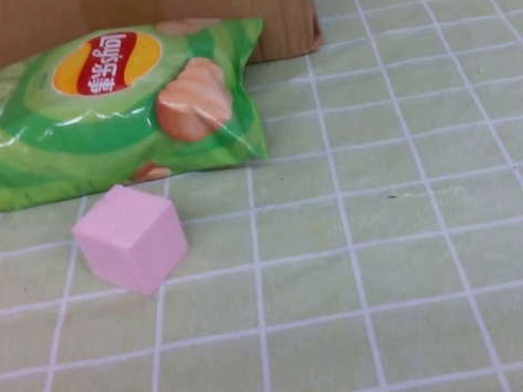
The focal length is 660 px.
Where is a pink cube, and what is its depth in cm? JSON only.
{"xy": [132, 241], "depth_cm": 31.4}
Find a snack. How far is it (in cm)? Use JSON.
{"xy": [141, 103], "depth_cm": 36.3}
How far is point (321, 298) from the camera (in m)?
0.322
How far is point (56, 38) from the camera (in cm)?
45.6
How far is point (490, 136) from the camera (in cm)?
39.7
